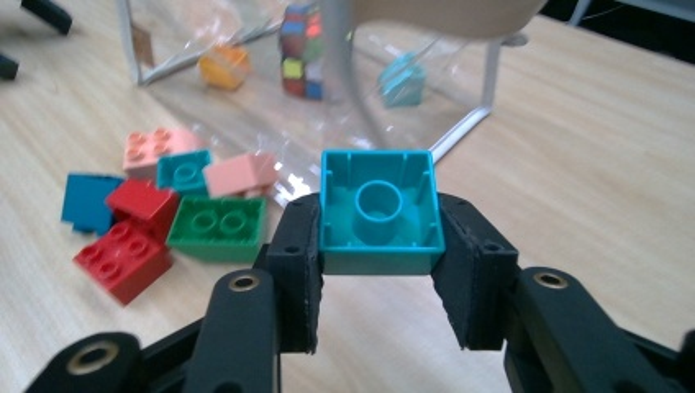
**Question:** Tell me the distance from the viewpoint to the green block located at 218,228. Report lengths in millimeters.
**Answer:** Roughly 200 mm.

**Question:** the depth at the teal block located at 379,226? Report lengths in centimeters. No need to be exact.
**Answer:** Roughly 9 cm.

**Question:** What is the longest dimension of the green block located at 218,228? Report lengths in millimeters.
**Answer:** Roughly 49 mm.

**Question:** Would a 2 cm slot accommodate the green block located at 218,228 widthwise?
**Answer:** No.

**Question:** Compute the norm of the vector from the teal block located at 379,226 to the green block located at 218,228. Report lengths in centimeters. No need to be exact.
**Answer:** Roughly 14 cm.

